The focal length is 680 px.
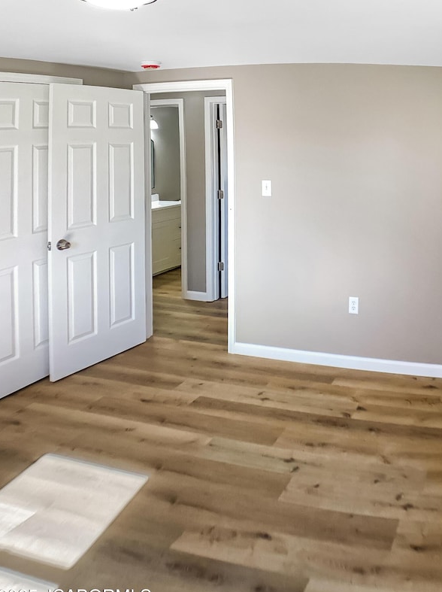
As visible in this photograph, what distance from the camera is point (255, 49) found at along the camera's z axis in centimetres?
402

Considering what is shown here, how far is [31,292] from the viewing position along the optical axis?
4.31 m

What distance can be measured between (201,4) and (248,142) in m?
1.98

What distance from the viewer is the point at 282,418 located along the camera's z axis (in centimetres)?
390

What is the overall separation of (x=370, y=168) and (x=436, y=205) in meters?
0.50

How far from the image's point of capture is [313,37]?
3.53 meters

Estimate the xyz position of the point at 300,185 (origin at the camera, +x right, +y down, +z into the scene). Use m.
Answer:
(0.55, -0.77, 4.69)

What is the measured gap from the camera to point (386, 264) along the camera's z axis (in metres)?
4.56

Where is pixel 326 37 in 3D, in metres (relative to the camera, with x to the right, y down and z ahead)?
(0.55, -1.34, 3.54)

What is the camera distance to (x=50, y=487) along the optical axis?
3086 mm

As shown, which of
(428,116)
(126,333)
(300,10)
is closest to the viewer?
(300,10)

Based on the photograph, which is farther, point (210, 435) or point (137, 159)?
point (137, 159)

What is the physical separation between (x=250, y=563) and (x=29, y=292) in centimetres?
242

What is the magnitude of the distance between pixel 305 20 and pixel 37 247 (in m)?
2.19

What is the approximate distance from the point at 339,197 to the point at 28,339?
2264 millimetres

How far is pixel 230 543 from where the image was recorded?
2.66 meters

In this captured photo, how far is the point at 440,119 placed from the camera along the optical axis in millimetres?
4302

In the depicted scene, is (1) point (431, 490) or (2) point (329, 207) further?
(2) point (329, 207)

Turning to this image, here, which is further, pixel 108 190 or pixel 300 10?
pixel 108 190

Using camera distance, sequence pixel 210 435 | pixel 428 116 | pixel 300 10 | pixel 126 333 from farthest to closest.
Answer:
pixel 126 333, pixel 428 116, pixel 210 435, pixel 300 10

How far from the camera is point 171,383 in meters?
4.47

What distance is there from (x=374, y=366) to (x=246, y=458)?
1630 millimetres

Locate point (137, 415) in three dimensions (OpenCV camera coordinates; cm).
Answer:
(-49, 70, 393)
